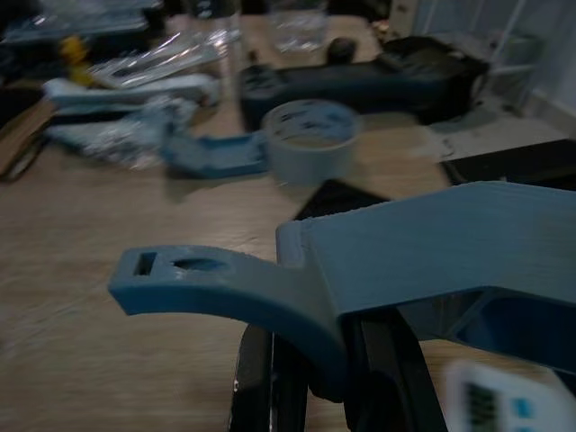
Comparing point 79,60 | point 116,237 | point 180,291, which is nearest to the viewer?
point 180,291

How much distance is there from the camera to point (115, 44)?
433 mm

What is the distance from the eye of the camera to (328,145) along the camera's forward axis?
1.022ft

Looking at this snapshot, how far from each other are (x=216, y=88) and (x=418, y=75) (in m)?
0.202

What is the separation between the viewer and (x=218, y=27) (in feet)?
1.594

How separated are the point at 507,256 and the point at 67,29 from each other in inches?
19.23

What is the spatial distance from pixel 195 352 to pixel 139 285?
0.135m

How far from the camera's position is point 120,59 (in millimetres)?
429

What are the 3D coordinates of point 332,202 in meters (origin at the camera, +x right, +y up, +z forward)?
(0.031, 0.006, 0.260)

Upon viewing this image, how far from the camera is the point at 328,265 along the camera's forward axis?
7.9cm

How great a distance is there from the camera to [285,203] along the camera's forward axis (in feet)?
0.883

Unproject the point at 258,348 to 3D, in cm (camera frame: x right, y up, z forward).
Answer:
(-0.6, -2.6, 6.9)

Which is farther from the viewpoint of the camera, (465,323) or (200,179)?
(200,179)

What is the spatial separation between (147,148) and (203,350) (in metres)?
0.190

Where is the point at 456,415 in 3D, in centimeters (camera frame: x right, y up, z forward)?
(7.3, -8.8, 15.9)

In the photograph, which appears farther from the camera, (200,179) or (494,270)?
(200,179)

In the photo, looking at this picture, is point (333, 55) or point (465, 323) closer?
point (465, 323)

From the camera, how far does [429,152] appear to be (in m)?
0.323

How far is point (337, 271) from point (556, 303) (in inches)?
1.57

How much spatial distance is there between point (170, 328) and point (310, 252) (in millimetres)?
137

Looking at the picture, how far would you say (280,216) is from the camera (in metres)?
0.260

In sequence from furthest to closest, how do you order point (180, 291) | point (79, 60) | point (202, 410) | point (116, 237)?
1. point (79, 60)
2. point (116, 237)
3. point (202, 410)
4. point (180, 291)

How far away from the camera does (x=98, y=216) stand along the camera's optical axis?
0.261m
